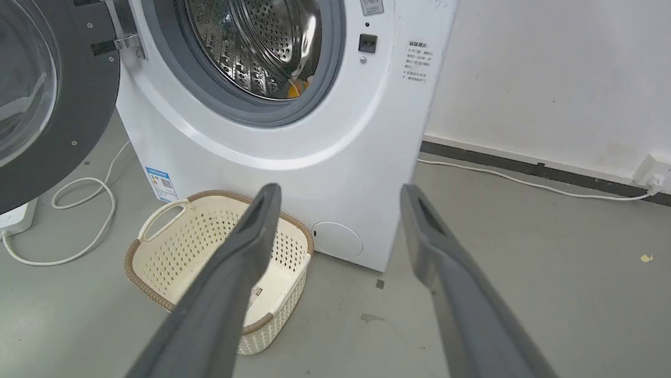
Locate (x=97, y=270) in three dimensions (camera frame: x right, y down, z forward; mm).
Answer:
(-530, 181, 647)

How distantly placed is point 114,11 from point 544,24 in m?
0.917

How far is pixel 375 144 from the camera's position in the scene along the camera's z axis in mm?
447

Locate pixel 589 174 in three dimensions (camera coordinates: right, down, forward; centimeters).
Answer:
(76.6, -4.3, 88.2)

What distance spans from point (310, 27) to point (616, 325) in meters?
0.961

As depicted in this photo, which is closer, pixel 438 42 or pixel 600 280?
pixel 438 42

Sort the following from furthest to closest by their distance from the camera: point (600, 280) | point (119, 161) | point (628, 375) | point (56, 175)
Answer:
point (119, 161) → point (600, 280) → point (628, 375) → point (56, 175)

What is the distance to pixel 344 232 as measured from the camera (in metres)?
0.600

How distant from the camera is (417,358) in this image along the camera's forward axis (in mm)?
554

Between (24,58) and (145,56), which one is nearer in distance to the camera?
(24,58)

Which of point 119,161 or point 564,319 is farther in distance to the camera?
point 119,161

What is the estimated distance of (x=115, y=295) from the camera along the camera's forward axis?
0.608 meters

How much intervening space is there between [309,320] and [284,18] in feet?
2.393

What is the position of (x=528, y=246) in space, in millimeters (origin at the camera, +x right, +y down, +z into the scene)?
(488, 145, 754)

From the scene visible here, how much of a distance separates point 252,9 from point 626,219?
1.195m

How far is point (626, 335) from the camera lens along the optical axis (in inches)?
23.18

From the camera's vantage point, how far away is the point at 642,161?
830mm

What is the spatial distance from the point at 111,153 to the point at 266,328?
0.889 metres

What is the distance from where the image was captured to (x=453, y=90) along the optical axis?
2.861 feet

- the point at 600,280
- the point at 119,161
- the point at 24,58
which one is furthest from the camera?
the point at 119,161

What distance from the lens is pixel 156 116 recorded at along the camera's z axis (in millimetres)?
571

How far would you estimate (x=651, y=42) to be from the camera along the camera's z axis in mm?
659

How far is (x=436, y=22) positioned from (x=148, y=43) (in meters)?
0.470
